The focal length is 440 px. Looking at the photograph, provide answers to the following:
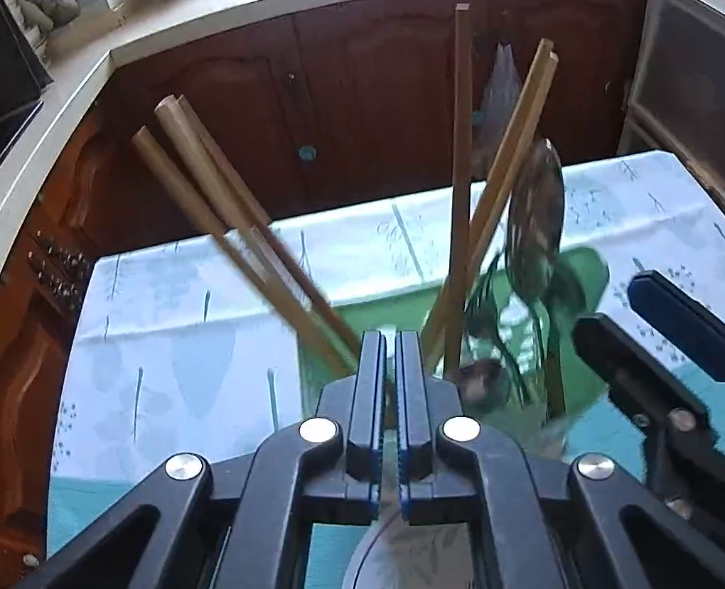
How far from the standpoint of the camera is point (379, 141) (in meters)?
0.793

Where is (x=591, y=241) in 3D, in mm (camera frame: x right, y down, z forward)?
(191, -40, 329)

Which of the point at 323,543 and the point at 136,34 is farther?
the point at 136,34

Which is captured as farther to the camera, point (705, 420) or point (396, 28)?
point (396, 28)

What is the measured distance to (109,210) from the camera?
0.622 metres

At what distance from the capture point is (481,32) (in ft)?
2.126

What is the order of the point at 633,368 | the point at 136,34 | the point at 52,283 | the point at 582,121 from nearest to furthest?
the point at 633,368 → the point at 52,283 → the point at 136,34 → the point at 582,121

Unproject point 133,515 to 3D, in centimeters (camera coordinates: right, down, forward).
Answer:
(-3.9, 3.9, 6.1)

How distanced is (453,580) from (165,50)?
0.763 m

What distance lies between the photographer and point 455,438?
0.264ft

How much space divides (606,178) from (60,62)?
0.901 meters

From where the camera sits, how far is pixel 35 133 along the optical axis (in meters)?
0.429

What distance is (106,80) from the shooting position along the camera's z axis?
57.5 cm

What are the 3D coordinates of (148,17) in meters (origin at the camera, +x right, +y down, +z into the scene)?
(-0.418, -0.497, 0.632)

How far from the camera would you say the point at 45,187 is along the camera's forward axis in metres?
0.451

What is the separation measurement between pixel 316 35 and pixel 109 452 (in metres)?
0.645

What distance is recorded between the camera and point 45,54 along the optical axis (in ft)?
2.072

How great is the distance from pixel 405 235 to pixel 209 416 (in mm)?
212

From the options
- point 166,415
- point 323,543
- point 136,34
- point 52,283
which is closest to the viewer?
point 323,543

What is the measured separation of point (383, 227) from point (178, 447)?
0.797 feet

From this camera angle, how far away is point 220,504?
0.071 m

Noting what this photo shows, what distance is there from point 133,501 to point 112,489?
0.267m

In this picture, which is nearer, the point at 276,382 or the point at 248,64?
the point at 276,382
